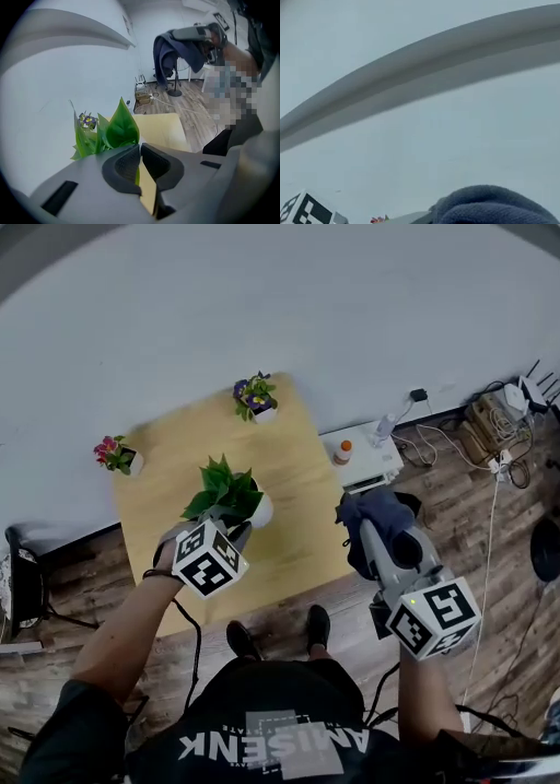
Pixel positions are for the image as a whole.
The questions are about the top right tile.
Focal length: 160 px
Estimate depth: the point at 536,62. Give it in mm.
about 529 millimetres
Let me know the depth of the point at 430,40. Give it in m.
about 0.57 metres
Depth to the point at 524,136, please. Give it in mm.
about 518 millimetres
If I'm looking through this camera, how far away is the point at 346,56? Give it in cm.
about 70 centimetres
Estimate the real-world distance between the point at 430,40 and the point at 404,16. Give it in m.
about 0.15 metres
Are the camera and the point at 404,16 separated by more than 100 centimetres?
no
